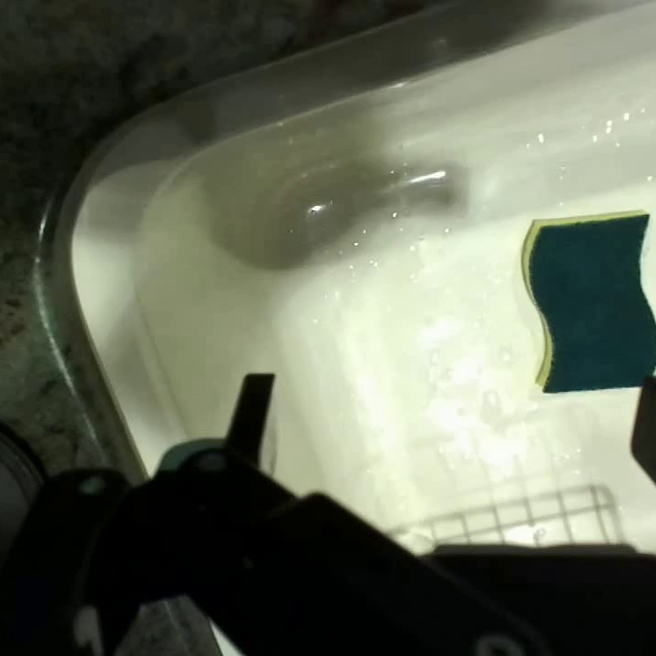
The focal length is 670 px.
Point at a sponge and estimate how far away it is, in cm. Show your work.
Pixel: (595, 306)
Opposite edges: (583, 218), (597, 389)
Apparent size = √((597 − 583)² + (389 − 218)²) = 172 px
Physical size ≈ 12.1 cm
Depth = focal length × physical size ÷ apparent size = 670 × 12.1 ÷ 172 = 47.1 cm
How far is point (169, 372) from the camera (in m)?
0.304
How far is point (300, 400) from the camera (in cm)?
46.4
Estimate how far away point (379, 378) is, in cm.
47.2
